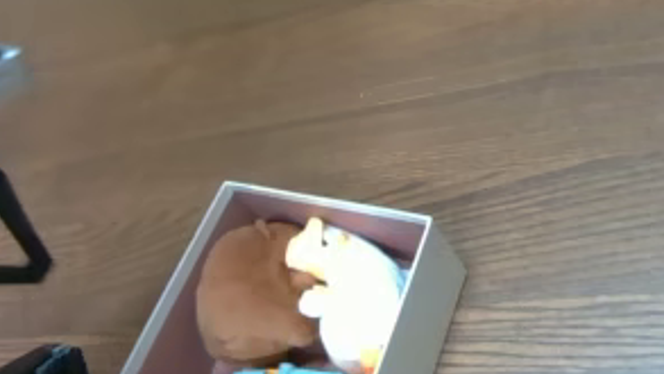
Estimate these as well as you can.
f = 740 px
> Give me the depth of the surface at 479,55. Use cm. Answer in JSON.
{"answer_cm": 69.6}
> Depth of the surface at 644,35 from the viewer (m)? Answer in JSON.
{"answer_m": 0.625}
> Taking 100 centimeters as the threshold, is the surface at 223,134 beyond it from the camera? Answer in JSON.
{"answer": false}
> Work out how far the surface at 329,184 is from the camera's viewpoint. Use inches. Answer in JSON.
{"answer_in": 27.2}
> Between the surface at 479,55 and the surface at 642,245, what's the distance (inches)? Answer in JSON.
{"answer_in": 10.0}
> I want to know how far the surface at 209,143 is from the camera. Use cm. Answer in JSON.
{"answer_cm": 79.0}
